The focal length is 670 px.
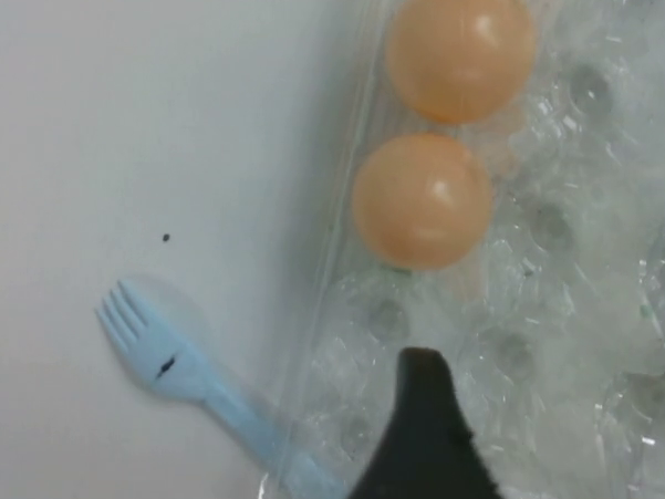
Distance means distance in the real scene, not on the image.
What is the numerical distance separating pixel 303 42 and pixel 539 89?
0.283ft

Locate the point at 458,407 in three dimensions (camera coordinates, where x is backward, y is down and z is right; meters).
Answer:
(-0.254, 0.060, 0.047)

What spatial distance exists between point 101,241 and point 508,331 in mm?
164

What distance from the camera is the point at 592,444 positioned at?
0.247 metres

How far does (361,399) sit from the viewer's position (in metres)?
0.261

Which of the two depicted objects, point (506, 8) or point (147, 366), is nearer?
point (506, 8)

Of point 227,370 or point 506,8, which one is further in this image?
point 227,370

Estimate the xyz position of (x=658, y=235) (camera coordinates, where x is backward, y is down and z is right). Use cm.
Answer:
(-23.4, -0.5, 11.2)

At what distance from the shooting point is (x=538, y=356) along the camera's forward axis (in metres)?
0.247

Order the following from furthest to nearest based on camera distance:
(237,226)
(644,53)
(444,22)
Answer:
(237,226)
(644,53)
(444,22)

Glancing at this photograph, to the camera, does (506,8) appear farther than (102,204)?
No

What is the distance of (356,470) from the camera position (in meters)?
0.072

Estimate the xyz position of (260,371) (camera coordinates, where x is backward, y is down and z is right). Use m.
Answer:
(-0.266, 0.048, -0.029)

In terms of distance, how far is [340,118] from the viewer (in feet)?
0.825

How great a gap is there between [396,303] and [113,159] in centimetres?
12.6

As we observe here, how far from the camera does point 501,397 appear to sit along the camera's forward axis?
0.823 feet

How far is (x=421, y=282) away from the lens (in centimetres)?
25.0

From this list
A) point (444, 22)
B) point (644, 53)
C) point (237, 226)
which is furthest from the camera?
point (237, 226)

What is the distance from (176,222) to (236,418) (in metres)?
0.082

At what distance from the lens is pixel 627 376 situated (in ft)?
0.795

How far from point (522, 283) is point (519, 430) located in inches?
2.20

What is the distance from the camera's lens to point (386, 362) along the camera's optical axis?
10.4 cm

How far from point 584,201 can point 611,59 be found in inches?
1.90
